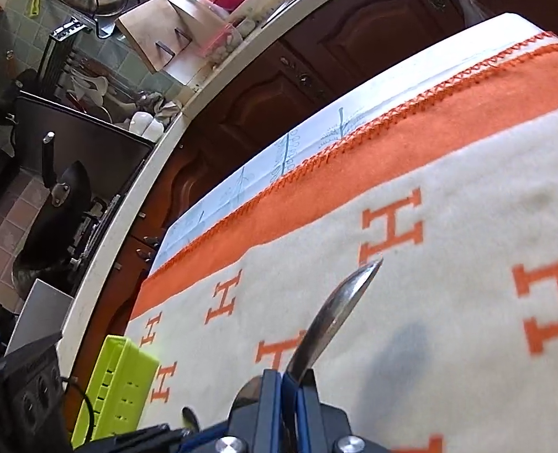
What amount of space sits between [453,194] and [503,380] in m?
0.112

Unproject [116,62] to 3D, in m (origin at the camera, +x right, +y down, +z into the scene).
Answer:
(-0.533, -0.573, 0.946)

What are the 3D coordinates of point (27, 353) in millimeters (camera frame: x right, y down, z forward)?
(-129, 57, 127)

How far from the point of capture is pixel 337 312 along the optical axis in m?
0.119

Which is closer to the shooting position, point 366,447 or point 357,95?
point 366,447

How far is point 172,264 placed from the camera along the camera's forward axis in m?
0.481

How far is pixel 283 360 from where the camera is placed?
20.3 cm

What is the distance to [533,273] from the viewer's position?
0.118 metres

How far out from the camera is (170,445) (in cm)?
16.3

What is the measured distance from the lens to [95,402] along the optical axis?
361 millimetres

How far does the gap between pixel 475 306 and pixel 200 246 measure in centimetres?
35.7

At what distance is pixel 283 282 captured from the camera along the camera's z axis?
25.1 cm

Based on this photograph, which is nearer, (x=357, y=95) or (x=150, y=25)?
(x=357, y=95)

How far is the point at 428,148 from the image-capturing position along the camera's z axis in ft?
0.720

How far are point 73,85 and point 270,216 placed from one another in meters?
1.117

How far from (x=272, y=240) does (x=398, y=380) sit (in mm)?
180

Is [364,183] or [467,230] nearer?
[467,230]
